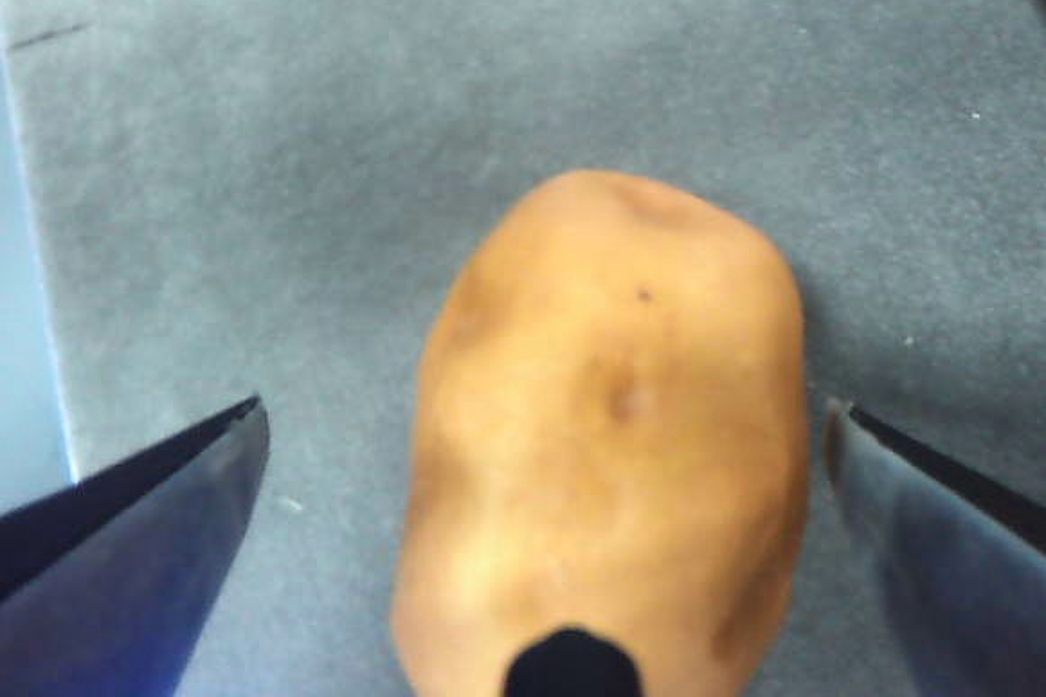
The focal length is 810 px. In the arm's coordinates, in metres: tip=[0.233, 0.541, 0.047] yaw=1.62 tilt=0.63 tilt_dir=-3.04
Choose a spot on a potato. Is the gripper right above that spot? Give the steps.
Potato: pixel (611, 429)
Spot straight below the gripper: (560, 418)
Gap right in the image ≈ 0.008 m
Gap up in the image ≈ -0.003 m
Image right, in the arm's axes = (cos(yaw), sin(yaw)) = (cos(1.62), sin(1.62)) = (-0.049, 0.999)
Image up, in the arm's axes = (-sin(yaw), cos(yaw)) = (-0.999, -0.049)
Move = gap right × image right + gap up × image up = 0.008 × (-0.049, 0.999) + (-0.003) × (-0.999, -0.049) = (0.003, 0.008) m
Target = tip + move = (0.233, 0.541) + (0.003, 0.008) = (0.236, 0.549) m
Distance to move = √(0.003² + 0.008²) = 0.009 m
Lined up (within 0.02 m)? 0.009 < 0.02, so yes
